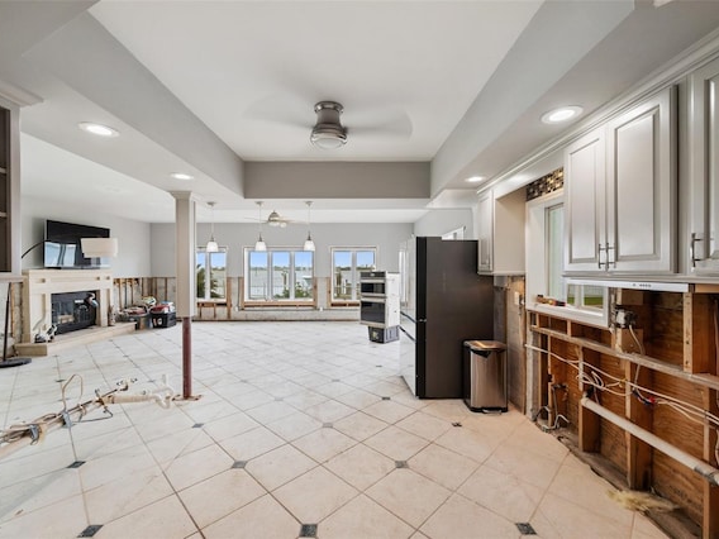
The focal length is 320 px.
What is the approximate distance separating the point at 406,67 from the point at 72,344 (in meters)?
7.74

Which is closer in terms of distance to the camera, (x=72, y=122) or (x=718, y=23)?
(x=718, y=23)

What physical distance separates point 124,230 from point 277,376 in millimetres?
6779

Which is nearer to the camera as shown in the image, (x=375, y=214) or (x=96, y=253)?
(x=96, y=253)

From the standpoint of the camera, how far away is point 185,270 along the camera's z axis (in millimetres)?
3695

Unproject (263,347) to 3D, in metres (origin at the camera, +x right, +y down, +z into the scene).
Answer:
(-1.88, 1.53, 6.19)

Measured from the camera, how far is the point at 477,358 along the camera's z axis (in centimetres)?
341

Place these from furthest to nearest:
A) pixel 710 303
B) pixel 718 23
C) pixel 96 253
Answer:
pixel 96 253 > pixel 710 303 > pixel 718 23

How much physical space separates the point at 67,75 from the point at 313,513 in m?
2.74

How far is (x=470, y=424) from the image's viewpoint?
3.10 metres

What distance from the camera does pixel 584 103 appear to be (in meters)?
1.75

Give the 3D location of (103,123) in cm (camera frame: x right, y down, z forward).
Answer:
(-158, -90, 193)

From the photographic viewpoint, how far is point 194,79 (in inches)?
85.9

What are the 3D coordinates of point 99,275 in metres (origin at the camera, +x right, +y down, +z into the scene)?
(-5.93, 0.14, 7.15)

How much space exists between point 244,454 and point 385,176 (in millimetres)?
3219

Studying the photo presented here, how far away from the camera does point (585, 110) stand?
1.83 meters

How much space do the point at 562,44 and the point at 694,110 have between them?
1.97ft

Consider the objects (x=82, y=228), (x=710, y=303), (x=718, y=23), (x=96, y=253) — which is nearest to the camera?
(x=718, y=23)

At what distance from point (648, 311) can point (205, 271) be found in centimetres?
961

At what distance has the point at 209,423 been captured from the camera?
3.10 metres

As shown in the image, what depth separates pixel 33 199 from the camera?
592cm

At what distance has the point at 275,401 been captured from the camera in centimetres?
361

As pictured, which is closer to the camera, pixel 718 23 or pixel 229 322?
pixel 718 23
